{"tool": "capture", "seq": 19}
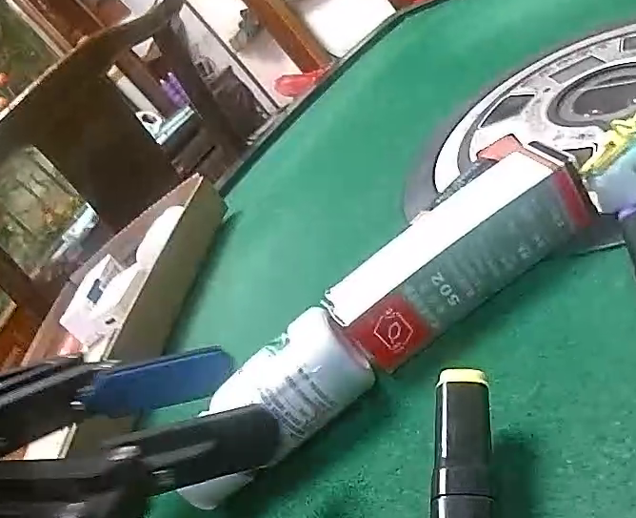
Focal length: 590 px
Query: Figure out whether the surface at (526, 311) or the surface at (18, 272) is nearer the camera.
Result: the surface at (526, 311)
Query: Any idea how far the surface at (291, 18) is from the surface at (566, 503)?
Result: 3133 millimetres
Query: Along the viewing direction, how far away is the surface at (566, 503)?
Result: 116 millimetres
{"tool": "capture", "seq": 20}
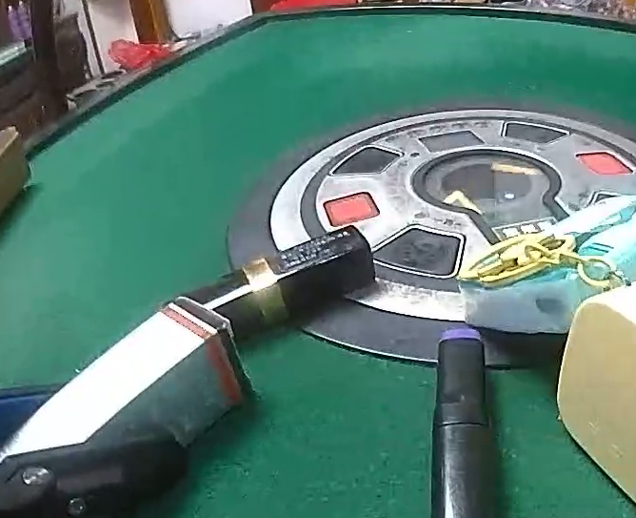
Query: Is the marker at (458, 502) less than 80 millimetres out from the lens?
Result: no
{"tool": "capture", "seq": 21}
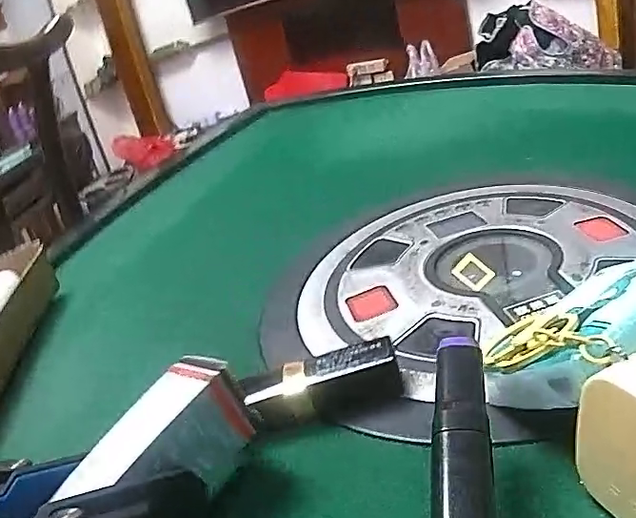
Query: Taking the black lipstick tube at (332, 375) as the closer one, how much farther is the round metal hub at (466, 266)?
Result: 70 millimetres
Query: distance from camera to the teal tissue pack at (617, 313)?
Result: 153 millimetres
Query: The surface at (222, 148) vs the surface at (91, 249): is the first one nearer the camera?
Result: no
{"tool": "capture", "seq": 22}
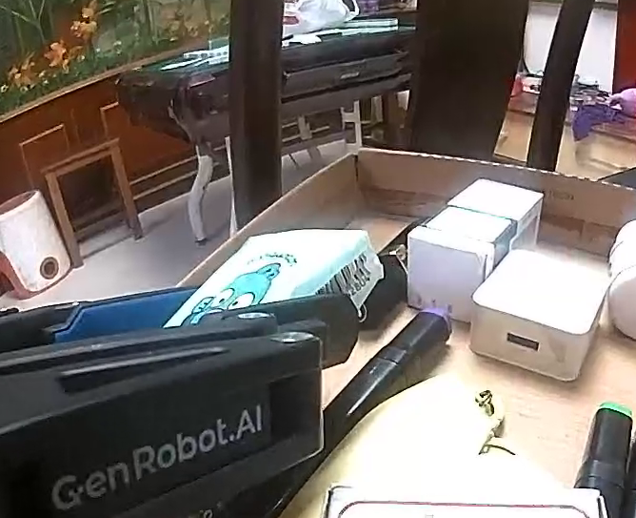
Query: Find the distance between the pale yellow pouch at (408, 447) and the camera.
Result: 145 millimetres
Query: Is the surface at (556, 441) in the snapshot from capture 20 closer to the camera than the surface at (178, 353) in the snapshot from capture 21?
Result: yes
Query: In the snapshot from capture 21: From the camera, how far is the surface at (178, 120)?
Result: 3009 millimetres
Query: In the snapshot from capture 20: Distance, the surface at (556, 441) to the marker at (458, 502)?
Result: 39 millimetres
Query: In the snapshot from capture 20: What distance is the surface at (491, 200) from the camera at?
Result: 246 millimetres
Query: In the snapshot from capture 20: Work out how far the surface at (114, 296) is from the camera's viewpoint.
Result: 247 millimetres
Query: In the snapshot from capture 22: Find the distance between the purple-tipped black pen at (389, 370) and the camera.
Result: 195 millimetres
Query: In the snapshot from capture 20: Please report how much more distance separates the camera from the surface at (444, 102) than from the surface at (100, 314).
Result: 120 millimetres
